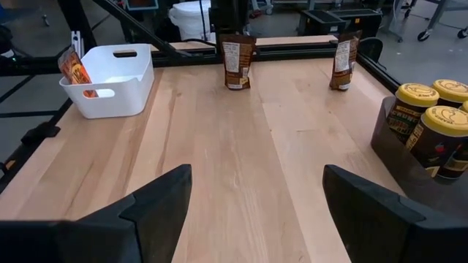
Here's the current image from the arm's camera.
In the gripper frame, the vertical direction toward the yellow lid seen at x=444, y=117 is down.
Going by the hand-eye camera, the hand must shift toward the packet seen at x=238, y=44 up.
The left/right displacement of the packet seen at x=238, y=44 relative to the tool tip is 6 millimetres to the left.
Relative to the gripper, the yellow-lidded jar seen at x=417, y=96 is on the right.
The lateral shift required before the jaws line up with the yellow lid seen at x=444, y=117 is 238 millimetres to the right.
